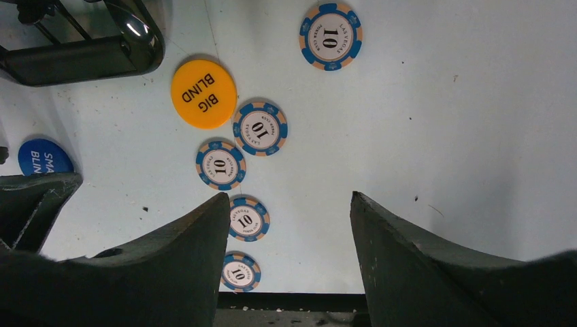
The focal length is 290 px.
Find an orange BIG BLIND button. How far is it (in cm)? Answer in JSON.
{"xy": [203, 88], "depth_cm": 20.6}
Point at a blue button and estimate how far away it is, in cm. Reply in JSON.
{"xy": [43, 158], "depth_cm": 24.7}
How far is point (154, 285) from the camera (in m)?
0.067
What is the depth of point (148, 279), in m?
0.065
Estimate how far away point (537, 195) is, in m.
0.201
